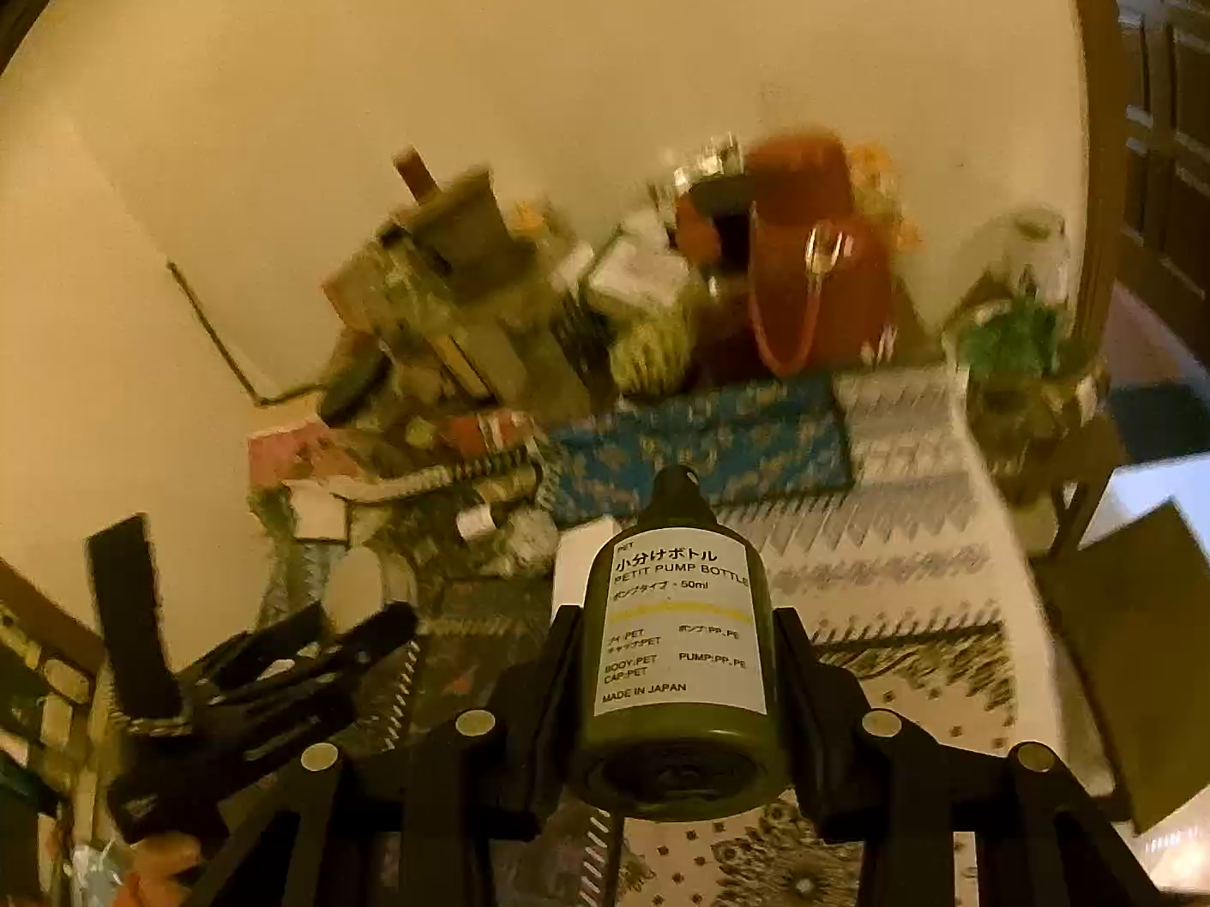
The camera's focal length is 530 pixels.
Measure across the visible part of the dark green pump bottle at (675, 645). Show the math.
Physical size ≈ 3.4 cm
Endpoints: (581, 654), (773, 637)
Size in the image = √((773 - 581)² + (654 - 637)²) = 193 px
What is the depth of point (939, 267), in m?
0.617
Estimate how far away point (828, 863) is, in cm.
21.4
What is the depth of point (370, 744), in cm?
35.5
